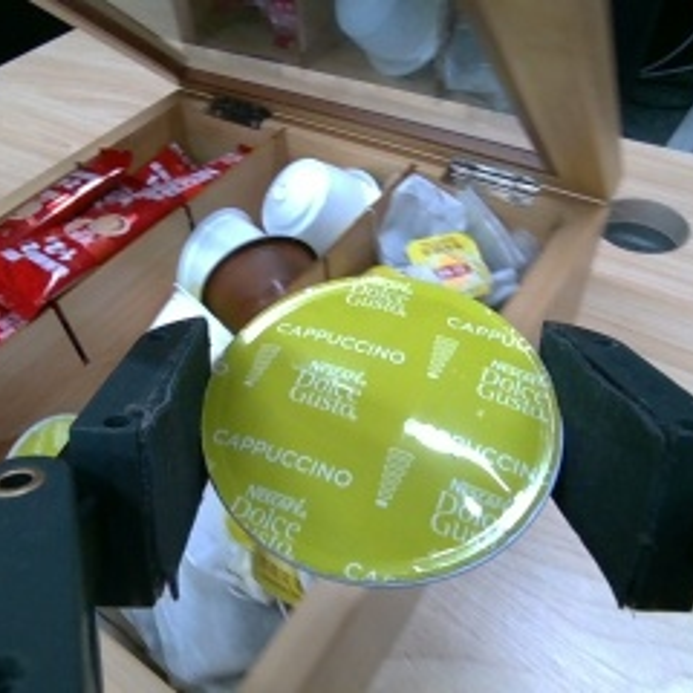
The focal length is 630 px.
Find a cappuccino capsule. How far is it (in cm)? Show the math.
Position in the image: (382, 425)
Edge pixels: (216, 486), (547, 375)
Span in pixels = √((547 − 216)² + (486 − 375)²) = 349 px
Actual span ≈ 4.8 cm
Depth = focal length × actual span ÷ span in pixels = 630 × 4.8 ÷ 349 = 8.7 cm
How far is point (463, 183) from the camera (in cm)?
25.6
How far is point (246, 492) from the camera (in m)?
0.084
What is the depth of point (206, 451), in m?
0.087
